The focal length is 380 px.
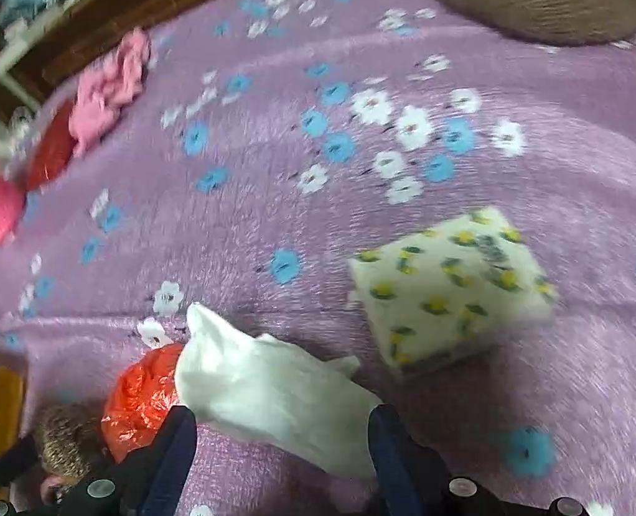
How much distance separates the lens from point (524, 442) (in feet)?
0.403

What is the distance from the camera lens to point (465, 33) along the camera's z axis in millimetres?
257

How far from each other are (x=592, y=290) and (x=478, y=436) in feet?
0.274

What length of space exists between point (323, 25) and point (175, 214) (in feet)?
0.755

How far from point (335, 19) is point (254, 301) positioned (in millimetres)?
286

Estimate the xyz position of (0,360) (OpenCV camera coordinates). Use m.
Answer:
(-0.275, 0.079, 0.242)

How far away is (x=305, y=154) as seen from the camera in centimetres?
23.4

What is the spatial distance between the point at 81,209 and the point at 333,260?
24.5 cm

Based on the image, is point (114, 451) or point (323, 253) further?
point (323, 253)

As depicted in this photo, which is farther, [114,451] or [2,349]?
[2,349]

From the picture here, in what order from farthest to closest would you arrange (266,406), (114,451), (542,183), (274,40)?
(274,40) > (542,183) > (114,451) > (266,406)

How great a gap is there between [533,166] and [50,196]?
0.429 meters

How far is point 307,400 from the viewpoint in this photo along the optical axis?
11.6 cm

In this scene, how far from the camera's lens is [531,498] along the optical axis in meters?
0.110

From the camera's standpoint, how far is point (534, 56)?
22.4 centimetres

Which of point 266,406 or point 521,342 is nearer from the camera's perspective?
point 266,406

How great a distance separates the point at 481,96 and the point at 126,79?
369 mm

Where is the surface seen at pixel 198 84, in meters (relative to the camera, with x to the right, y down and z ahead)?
(-0.107, -0.166, 0.324)

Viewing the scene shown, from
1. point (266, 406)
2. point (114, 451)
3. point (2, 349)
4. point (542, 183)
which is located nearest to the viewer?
point (266, 406)

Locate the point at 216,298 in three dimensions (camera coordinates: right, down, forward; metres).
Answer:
(-0.054, 0.021, 0.201)

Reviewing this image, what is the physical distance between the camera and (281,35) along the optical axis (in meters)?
0.327

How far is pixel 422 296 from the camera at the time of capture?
0.458ft

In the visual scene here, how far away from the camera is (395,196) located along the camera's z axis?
7.81 inches
